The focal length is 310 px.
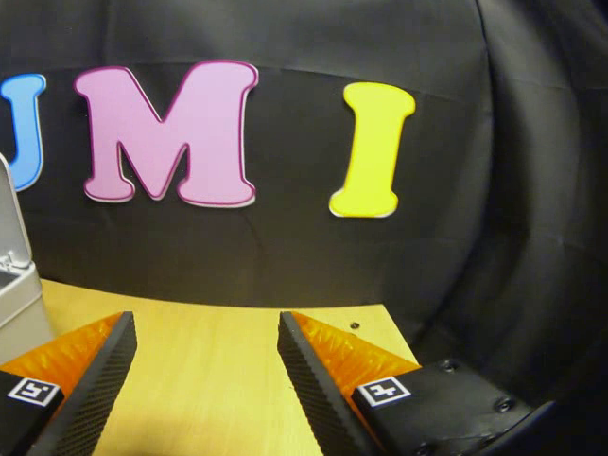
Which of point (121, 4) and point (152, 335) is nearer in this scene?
point (121, 4)

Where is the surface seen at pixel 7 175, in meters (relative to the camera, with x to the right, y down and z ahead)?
(-0.345, -0.063, 0.221)

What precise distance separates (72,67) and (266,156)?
0.445 m

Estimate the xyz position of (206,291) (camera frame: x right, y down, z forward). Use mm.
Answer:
(-225, 179, 686)

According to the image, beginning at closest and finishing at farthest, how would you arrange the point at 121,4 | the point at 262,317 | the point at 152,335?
the point at 121,4
the point at 152,335
the point at 262,317

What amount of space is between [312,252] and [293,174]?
20.5cm

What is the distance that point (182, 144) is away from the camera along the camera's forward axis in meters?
0.499

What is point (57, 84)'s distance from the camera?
375 mm

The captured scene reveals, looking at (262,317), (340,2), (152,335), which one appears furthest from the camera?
(262,317)

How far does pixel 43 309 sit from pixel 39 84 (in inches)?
20.05

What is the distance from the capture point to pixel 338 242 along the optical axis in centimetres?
68.0

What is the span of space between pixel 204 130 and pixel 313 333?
1.576ft

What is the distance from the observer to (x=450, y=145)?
64.3 centimetres

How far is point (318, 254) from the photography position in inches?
26.87

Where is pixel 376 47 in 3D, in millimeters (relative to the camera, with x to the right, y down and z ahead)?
(189, -399, 512)

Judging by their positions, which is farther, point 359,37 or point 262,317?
point 262,317

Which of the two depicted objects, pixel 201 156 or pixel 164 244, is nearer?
pixel 201 156

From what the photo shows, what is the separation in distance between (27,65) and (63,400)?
70.4 cm

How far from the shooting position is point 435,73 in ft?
1.850

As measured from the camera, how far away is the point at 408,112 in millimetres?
583

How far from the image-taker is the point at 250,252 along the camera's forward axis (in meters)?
0.645

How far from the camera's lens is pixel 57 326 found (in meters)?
0.479

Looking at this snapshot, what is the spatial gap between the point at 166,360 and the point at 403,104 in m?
0.762
